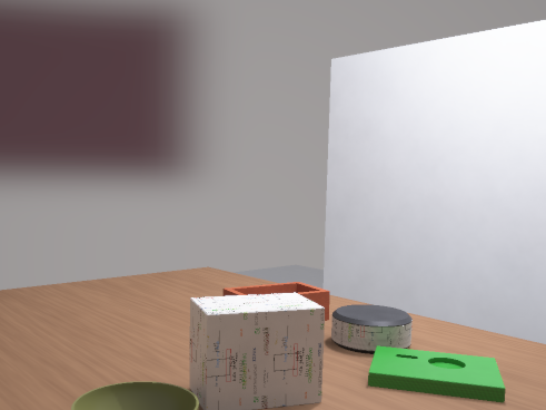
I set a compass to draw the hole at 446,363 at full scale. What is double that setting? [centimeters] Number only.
3

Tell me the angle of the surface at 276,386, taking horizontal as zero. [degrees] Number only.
90

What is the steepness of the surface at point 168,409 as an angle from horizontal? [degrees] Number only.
62

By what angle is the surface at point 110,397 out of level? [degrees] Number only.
74

